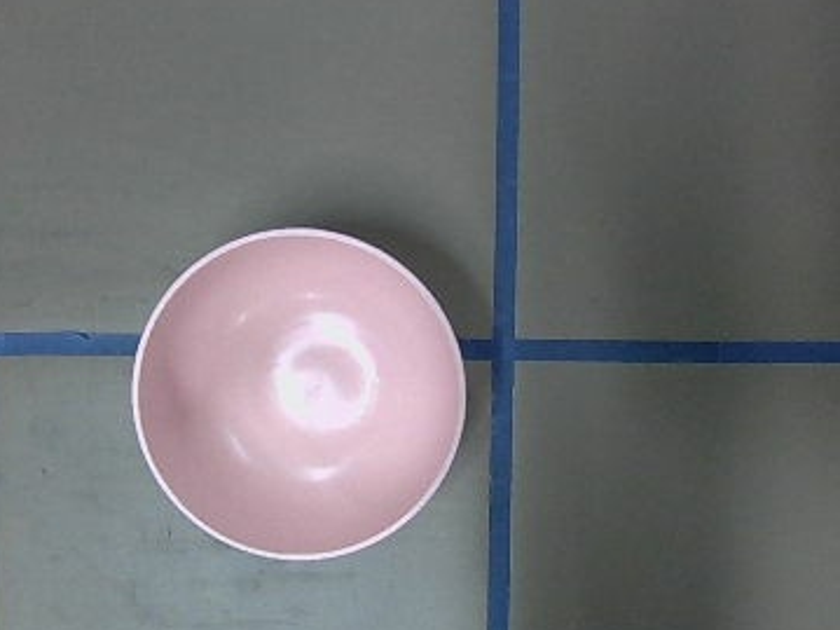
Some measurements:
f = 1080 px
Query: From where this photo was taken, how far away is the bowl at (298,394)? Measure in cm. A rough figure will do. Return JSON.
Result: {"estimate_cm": 49}
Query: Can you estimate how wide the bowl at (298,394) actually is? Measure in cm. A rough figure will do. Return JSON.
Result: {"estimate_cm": 14}
